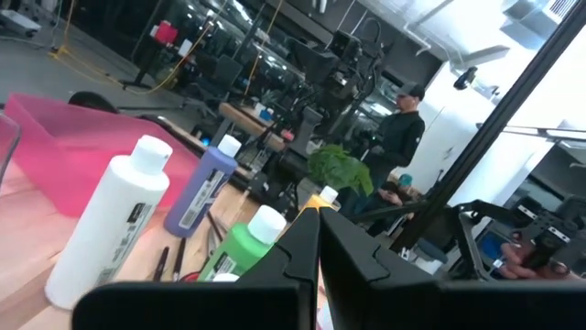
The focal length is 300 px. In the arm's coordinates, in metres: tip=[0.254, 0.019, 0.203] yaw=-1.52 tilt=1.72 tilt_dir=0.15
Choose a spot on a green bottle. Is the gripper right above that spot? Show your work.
Green bottle: pixel (249, 241)
Going straight down, the gripper lands: below the image
Gap right in the image ≈ -0.005 m
Gap up in the image ≈ 0.131 m
Image right, in the arm's axes = (cos(yaw), sin(yaw)) = (cos(-1.52), sin(-1.52)) = (0.051, -0.999)
Image up, in the arm's axes = (-sin(yaw), cos(yaw)) = (0.999, 0.051)
Move = gap right × image right + gap up × image up = -0.005 × (0.051, -0.999) + 0.131 × (0.999, 0.051) = (0.131, 0.012) m
Target = tip + move = (0.254, 0.019) + (0.131, 0.012) = (0.385, 0.031) m
Length of the move = √(0.131² + 0.012²) = 0.132 m
Lined up (within 0.02 m)? 0.132 ≥ 0.02, so no
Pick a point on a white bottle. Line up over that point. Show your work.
White bottle: pixel (133, 184)
Going straight down, the gripper lands: below the image
Gap right in the image ≈ -0.108 m
Gap up in the image ≈ 0.121 m
Image right, in the arm's axes = (cos(yaw), sin(yaw)) = (cos(-1.52), sin(-1.52)) = (0.051, -0.999)
Image up, in the arm's axes = (-sin(yaw), cos(yaw)) = (0.999, 0.051)
Move = gap right × image right + gap up × image up = -0.108 × (0.051, -0.999) + 0.121 × (0.999, 0.051) = (0.115, 0.114) m
Target = tip + move = (0.254, 0.019) + (0.115, 0.114) = (0.369, 0.133) m
Length of the move = √(0.115² + 0.114²) = 0.162 m
Lined up to begin with (within 0.02 m)? 0.162 ≥ 0.02, so no
